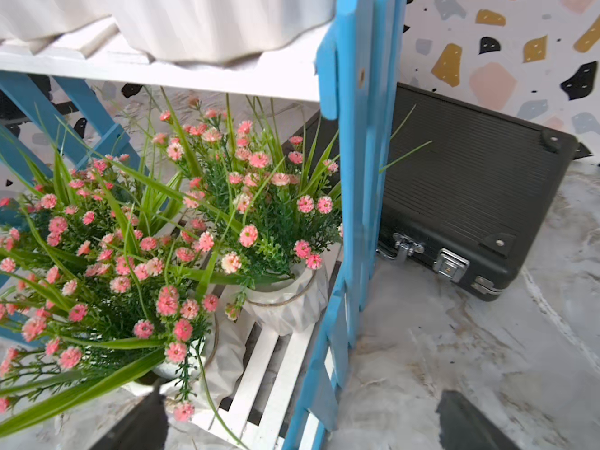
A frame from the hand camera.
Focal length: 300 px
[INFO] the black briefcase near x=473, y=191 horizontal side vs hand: Right.
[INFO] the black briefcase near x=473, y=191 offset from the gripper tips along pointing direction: 245 mm.
